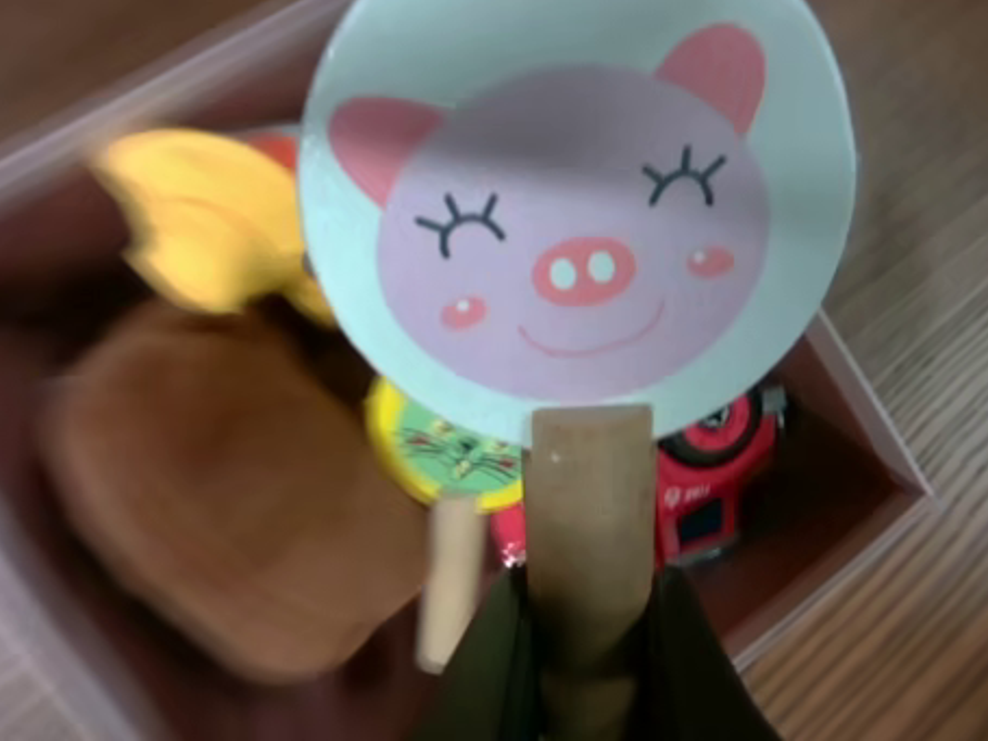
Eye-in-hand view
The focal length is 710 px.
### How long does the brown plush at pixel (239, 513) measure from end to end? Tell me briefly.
At its longest, the brown plush at pixel (239, 513) measures roughly 0.096 m.

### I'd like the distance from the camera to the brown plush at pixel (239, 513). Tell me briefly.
Measured from the camera, the brown plush at pixel (239, 513) is 0.166 m away.

